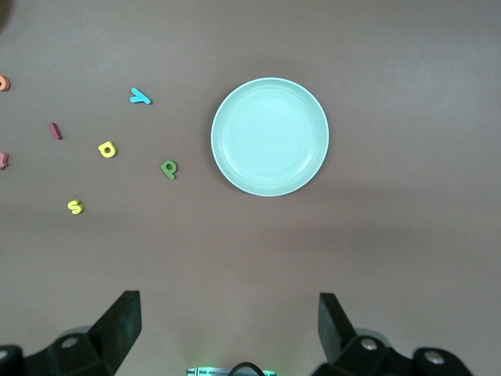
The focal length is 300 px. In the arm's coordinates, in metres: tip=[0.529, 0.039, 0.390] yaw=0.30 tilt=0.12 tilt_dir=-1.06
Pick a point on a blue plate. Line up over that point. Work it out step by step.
Blue plate: at (270, 127)
Where the gripper would land: (238, 173)
Error right in the picture ~ 0.056 m
Error up in the picture ~ 0.080 m
Picture right, in the arm's axes = (cos(yaw), sin(yaw)) = (cos(0.30), sin(0.30)) = (0.955, 0.296)
Picture up, in the arm's axes = (-sin(yaw), cos(yaw)) = (-0.296, 0.955)
Move = error right * picture right + error up * picture up = 0.056 * (0.955, 0.296) + 0.080 * (-0.296, 0.955) = (0.030, 0.093) m
New position = tip + move = (0.529, 0.039) + (0.030, 0.093) = (0.559, 0.132) m
Length of the move = sqrt(0.030**2 + 0.093**2) = 0.098 m
Lined up before the move (within 0.02 m)? 0.098 >= 0.02, so no
